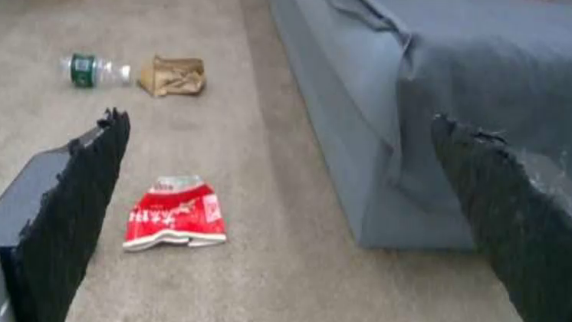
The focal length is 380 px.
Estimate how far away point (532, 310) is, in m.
0.09
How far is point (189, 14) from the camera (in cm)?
152.0
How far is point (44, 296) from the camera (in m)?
0.07
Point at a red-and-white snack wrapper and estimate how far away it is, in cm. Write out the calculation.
Pixel: (179, 212)
Edge pixels: (130, 215), (219, 209)
Apparent size = √((219 − 130)² + (215 − 209)²) = 89 px
Real size ≈ 15.5 cm
Depth = focal length × real size / apparent size = 380 × 15.5 / 89 = 66.2 cm
